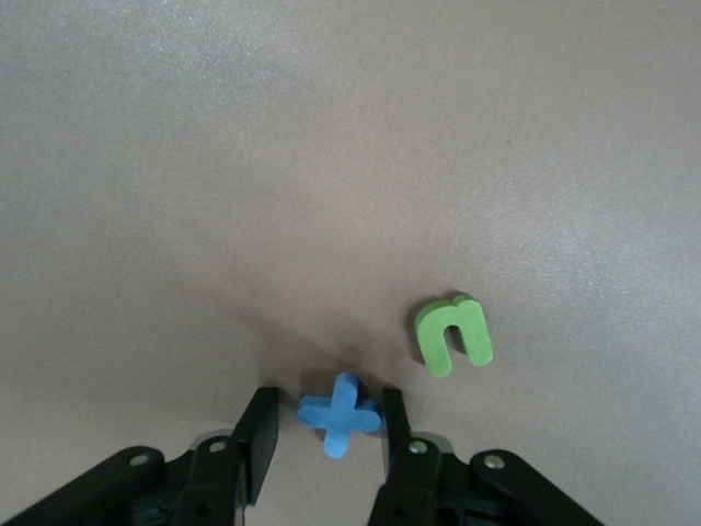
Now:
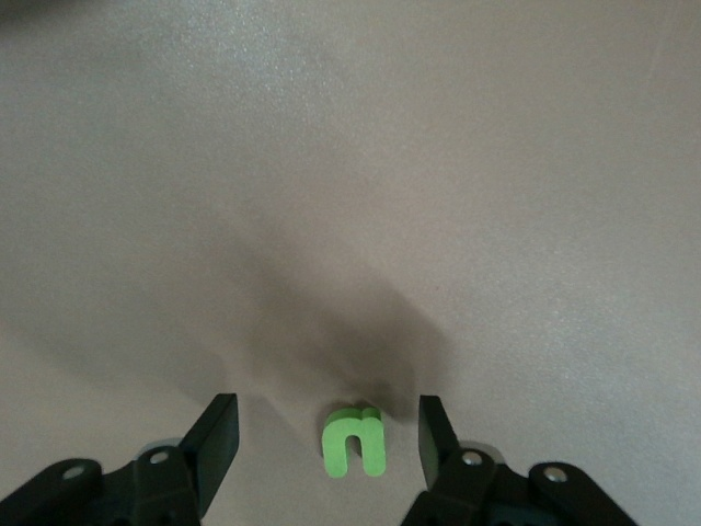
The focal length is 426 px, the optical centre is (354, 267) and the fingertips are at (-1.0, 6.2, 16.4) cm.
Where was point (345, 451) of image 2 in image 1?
[446, 345]
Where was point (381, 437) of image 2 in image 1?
[482, 320]
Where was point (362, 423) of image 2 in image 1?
[458, 310]
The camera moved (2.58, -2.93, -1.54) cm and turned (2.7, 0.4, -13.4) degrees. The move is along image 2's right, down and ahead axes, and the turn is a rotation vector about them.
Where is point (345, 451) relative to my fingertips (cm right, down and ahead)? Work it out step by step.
Match in image 1: (446, 345)
Lens distortion: small
Without the rotation = (446, 345) rotated by (-2.7, -0.4, 13.4) degrees = (421, 385)
Shift in x = 421 - 345 = 76 px
Pixels from centre = 421 - 354 = 67 px
Depth = (focal length * move right - pixels from centre * move ahead) / shift = (426 * 2.58 - 67 * (-1.54)) / 76 = (1099.08 - (-103.18)) / 76 = 1202.26 / 76 = 15.8 cm
Right of the camera = (x - centre x) * depth / focal length = (345 - 354) * 15.8 / 426 = -0.3 cm
Down from the camera = (y - centre y) * depth / focal length = (451 - 267) * 15.8 / 426 = 6.8 cm
From the fingertips = (right, down, depth) - fingertips = (-0.3, 6.8, 15.8) - (-1.0, 6.2, 16.4) = (0.7, 0.6, -0.6) cm
Between the fingers? yes
